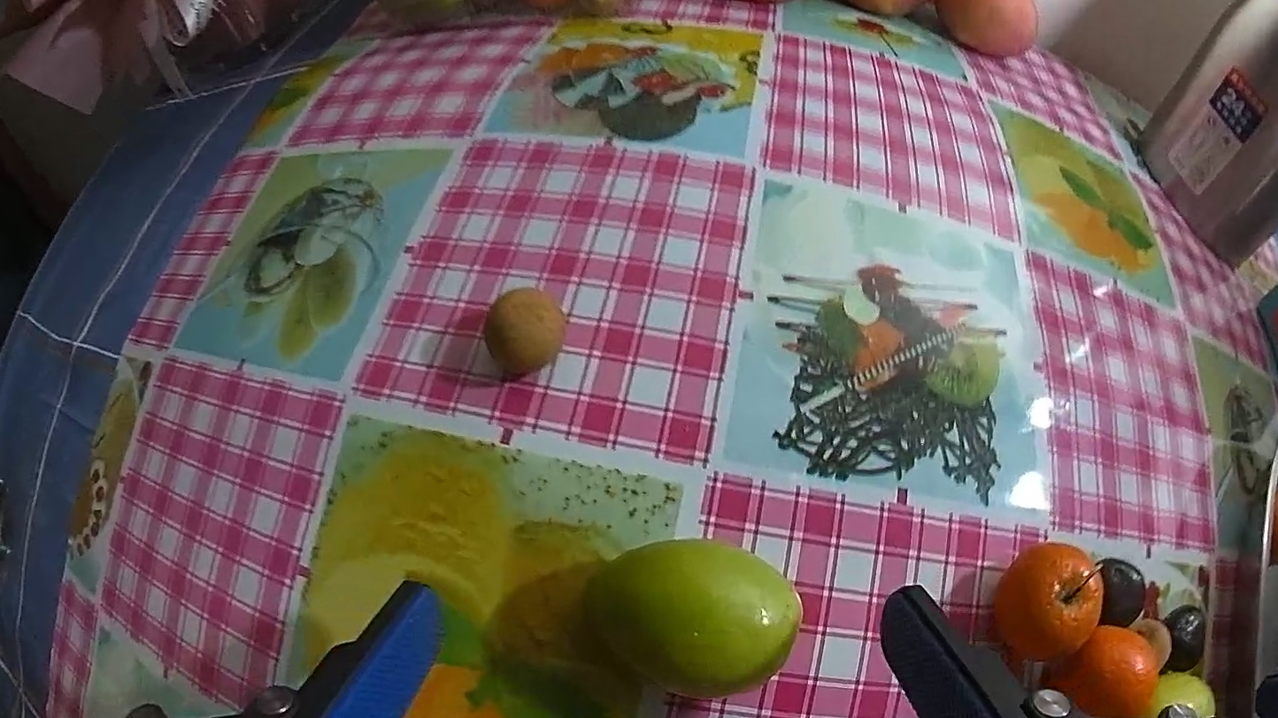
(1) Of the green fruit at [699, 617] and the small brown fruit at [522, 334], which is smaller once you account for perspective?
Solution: the small brown fruit
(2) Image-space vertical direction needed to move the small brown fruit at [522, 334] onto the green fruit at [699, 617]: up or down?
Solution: down
